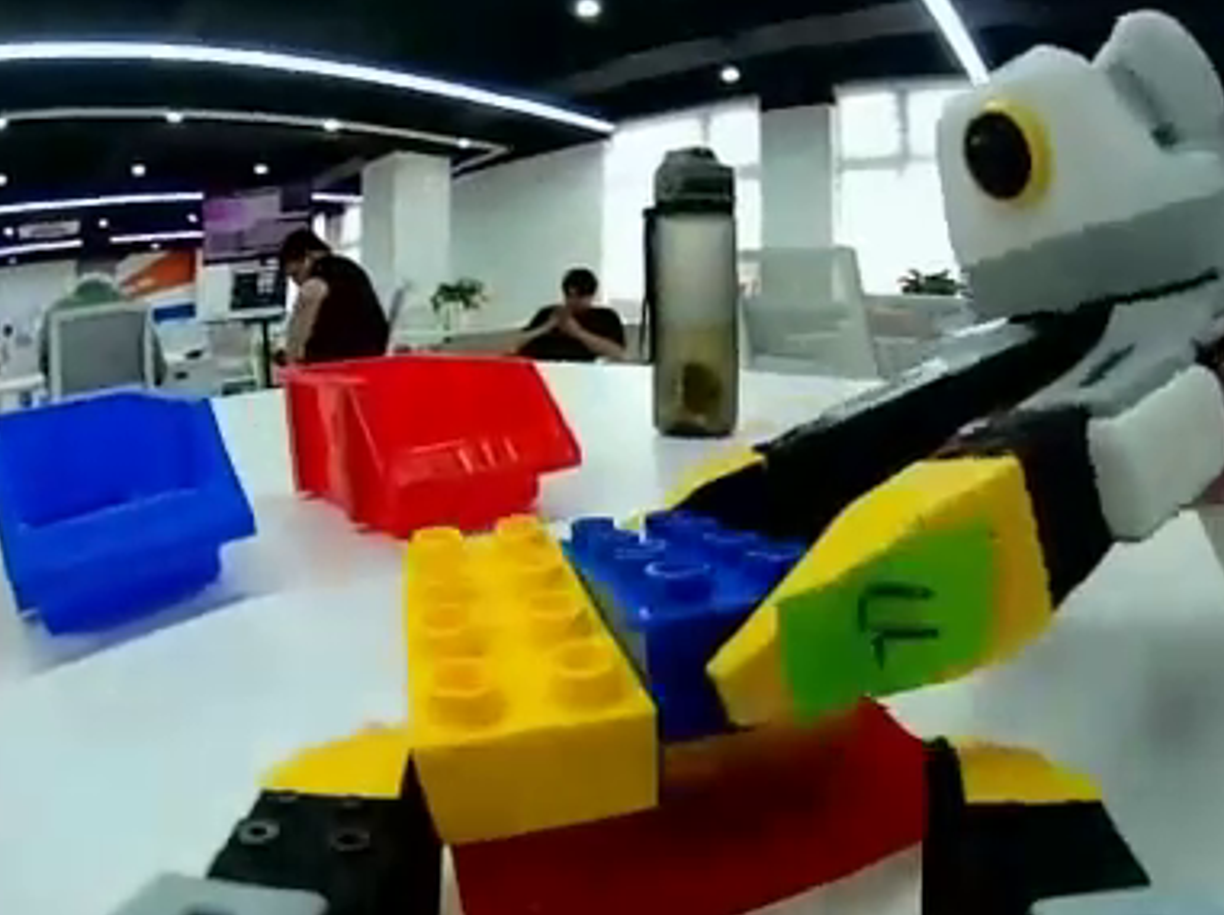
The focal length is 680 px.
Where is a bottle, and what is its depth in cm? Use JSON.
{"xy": [701, 287], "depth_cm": 54.4}
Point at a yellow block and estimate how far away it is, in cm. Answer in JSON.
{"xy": [518, 682], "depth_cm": 9.0}
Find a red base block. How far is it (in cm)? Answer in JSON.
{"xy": [695, 852], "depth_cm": 10.2}
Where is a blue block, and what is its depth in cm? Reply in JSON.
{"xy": [663, 579], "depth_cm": 10.0}
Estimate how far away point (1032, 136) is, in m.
0.138
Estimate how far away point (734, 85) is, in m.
4.926
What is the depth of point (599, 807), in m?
0.085
